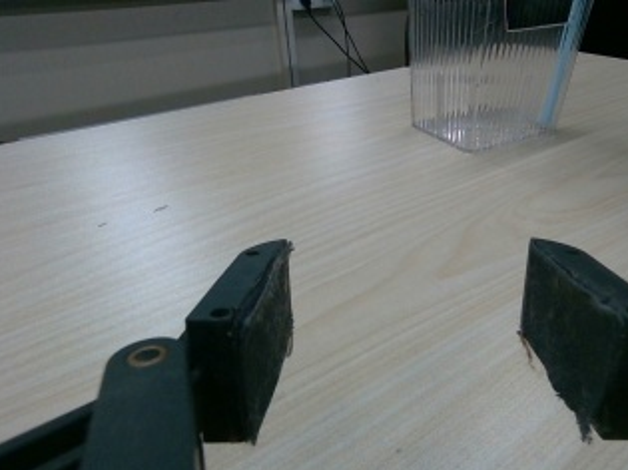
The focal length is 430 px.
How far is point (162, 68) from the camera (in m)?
1.329
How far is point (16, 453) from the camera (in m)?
0.055
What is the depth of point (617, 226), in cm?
23.9
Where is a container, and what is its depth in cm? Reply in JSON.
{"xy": [493, 46], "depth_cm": 27.8}
